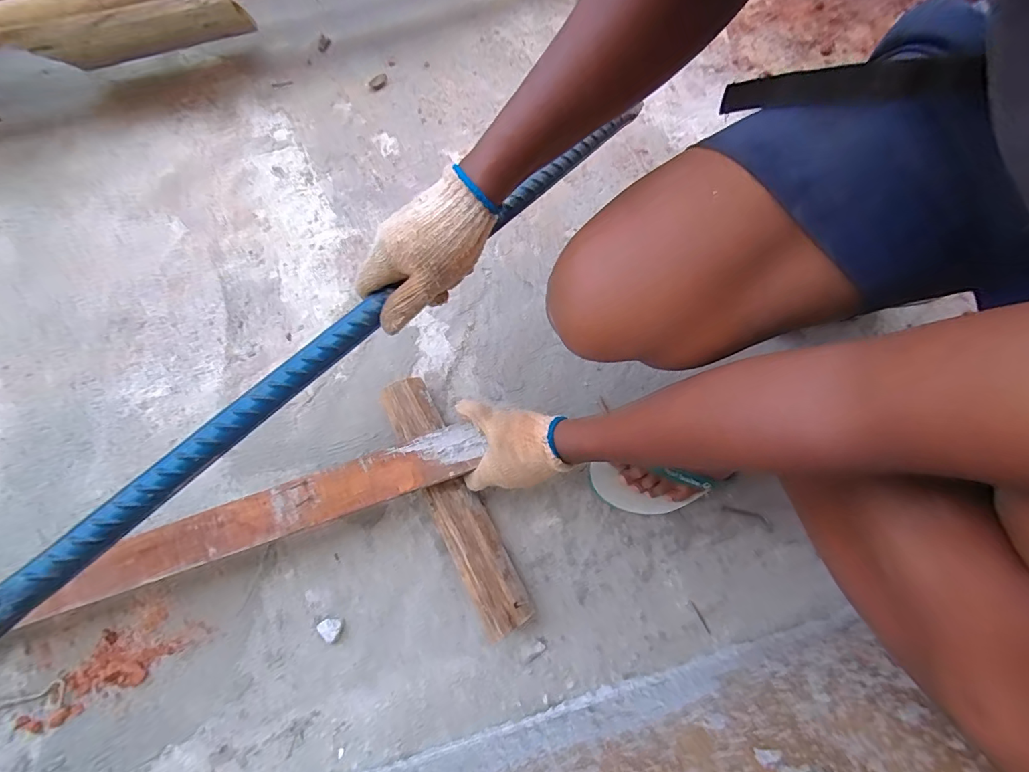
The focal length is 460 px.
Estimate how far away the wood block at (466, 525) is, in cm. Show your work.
Edge pixels: (395, 381), (515, 628)
Physical span ≈ 35.4 cm
Apparent span = √((515 − 395)² + (628 − 381)²) = 275 px
Depth = focal length × physical span ÷ apparent span = 460 × 35.4 ÷ 275 = 59.2 cm
